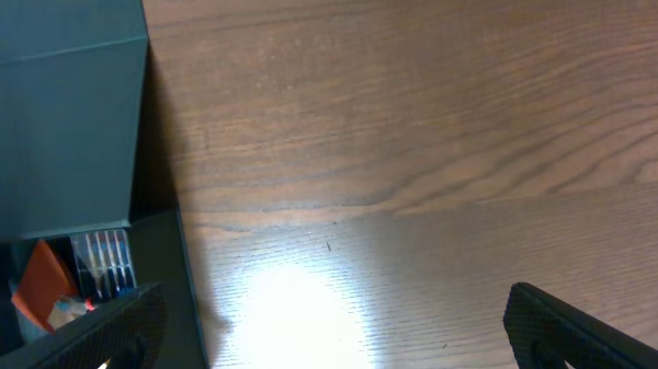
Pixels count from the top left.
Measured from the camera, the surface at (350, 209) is 13.5 inches away.
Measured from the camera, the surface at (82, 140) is 11.9 inches away.
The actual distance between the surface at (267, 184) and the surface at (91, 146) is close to 6.0 inches.
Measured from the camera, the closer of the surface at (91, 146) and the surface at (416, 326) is the surface at (91, 146).
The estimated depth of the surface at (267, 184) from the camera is 13.7 inches.
